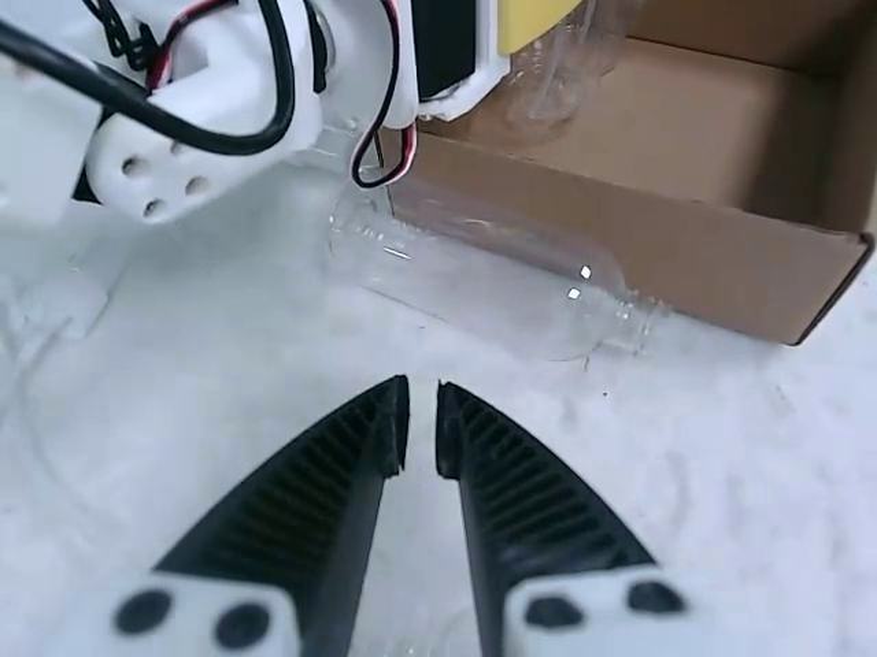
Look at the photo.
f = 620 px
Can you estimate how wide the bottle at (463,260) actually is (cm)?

The bottle at (463,260) measures 4.5 cm across.

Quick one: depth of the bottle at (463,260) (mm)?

The camera sees the bottle at (463,260) at a depth of 234 mm.

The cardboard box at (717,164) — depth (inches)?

The cardboard box at (717,164) is at a depth of 10.1 in.

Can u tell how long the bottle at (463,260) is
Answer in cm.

The physical length of the bottle at (463,260) comes to roughly 13.0 cm.

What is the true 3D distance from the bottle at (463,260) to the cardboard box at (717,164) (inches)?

The 3D distance between the bottle at (463,260) and the cardboard box at (717,164) comes to 4.5 in.

